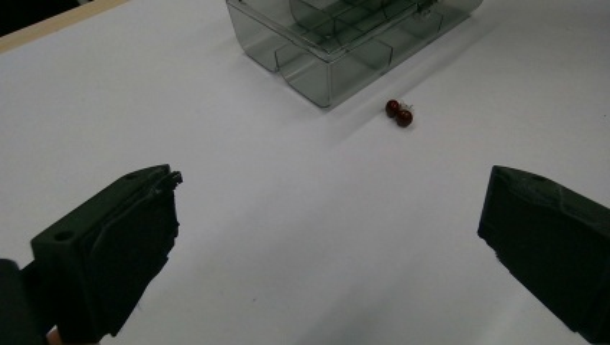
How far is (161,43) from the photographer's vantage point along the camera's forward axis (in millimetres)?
302

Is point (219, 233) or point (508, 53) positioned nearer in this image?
point (219, 233)

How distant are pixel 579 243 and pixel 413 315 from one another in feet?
0.321

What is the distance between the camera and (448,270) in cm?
15.5

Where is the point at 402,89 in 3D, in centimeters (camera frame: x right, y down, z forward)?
(7.3, -6.2, 23.4)

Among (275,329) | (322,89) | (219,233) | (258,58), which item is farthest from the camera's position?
(258,58)

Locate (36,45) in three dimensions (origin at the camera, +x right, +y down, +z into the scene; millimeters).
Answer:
(-280, -133, 323)

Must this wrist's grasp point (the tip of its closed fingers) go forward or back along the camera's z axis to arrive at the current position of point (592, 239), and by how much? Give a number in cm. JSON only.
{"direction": "back", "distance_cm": 5.2}

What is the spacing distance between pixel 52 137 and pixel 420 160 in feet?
0.889

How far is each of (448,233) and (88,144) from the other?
251 millimetres

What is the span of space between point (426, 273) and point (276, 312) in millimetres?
76

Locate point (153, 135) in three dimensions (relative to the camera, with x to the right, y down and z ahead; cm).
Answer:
(-11.2, -2.7, 22.9)

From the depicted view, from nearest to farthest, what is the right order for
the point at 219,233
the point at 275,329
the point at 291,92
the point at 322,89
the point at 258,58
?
the point at 275,329 → the point at 219,233 → the point at 322,89 → the point at 291,92 → the point at 258,58

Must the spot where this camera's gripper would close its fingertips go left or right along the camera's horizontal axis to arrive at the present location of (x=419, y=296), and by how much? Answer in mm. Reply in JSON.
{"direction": "right", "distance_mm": 45}

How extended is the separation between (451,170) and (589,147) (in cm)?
8.6

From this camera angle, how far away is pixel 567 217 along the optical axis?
63 millimetres

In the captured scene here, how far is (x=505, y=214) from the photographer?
7.8 centimetres

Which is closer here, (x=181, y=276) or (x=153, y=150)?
(x=181, y=276)

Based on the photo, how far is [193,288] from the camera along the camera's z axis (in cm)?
16.1

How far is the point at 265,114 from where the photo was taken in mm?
232

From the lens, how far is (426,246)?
163 millimetres

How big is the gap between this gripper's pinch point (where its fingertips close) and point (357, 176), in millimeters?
84

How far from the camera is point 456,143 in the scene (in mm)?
201

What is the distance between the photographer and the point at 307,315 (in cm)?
14.9

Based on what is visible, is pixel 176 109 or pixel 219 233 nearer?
pixel 219 233

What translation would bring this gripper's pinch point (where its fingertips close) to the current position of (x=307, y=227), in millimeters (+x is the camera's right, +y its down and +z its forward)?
(-9, 29, 64)

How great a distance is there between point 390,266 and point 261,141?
0.117 m
